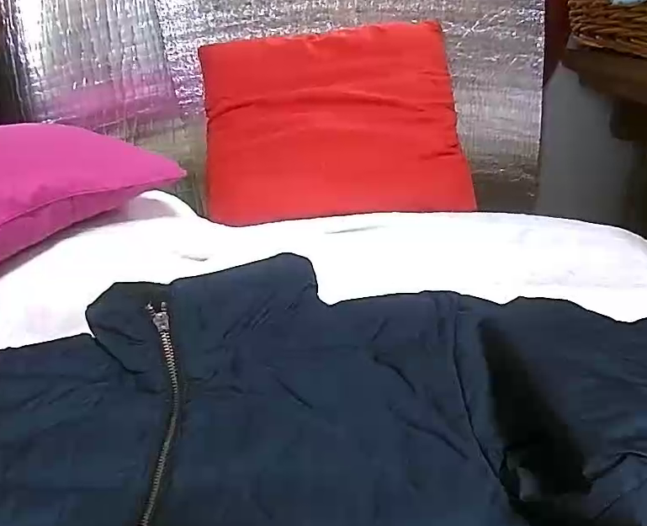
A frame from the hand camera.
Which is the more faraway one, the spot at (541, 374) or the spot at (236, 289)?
My answer is the spot at (236, 289).

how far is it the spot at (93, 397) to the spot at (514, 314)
Just about 27.9cm.

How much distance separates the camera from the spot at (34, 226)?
That's 46.9cm.

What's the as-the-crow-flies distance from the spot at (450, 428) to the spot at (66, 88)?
About 91.9cm.

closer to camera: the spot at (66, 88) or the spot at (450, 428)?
The nearer one is the spot at (450, 428).

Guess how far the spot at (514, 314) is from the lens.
Close to 30.1cm.

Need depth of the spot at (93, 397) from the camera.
Its depth is about 31.7cm.

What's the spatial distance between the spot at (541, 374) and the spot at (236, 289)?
Somewhere around 21.8cm.

